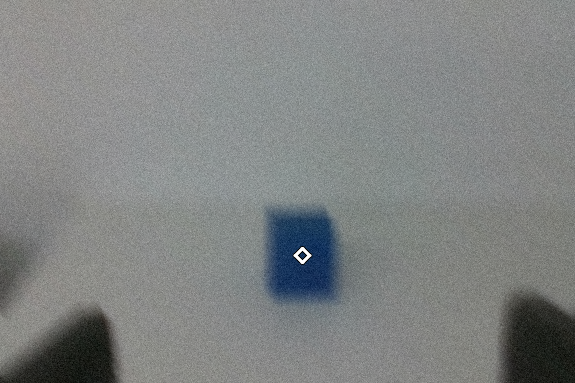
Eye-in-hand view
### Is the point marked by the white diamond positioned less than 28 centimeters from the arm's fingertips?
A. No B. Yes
A. No

